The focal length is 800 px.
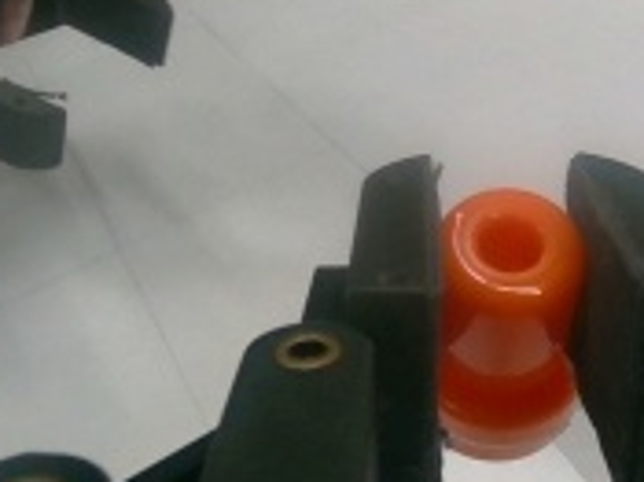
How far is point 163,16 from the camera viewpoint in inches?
10.99

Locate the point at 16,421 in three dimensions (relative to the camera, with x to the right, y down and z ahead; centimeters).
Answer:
(-8.9, 5.3, 25.5)

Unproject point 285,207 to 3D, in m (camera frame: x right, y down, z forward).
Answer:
(-0.013, -0.013, 0.303)

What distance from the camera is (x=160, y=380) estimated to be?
9.92 inches

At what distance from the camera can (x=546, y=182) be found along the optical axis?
27.4cm

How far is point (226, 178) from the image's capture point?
1.080ft

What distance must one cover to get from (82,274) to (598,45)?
23.0 centimetres

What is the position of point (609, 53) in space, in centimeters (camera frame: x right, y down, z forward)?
(12.4, -8.1, 32.8)

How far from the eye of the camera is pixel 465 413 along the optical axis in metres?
0.094

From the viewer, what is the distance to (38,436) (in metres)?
0.248

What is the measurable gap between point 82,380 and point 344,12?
0.809 feet

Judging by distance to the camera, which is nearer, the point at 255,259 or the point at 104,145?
the point at 255,259

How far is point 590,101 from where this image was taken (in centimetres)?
30.5

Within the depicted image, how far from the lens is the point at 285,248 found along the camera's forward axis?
0.285 metres

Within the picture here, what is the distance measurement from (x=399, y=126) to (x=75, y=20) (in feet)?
0.416

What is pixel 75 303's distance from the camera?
0.958 feet

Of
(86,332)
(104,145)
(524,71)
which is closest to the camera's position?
(86,332)

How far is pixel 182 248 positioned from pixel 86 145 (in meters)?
0.107

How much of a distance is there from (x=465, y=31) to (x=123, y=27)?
0.168 m

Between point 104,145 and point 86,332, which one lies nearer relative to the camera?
point 86,332

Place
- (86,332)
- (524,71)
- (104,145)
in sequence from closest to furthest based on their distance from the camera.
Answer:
(86,332), (524,71), (104,145)
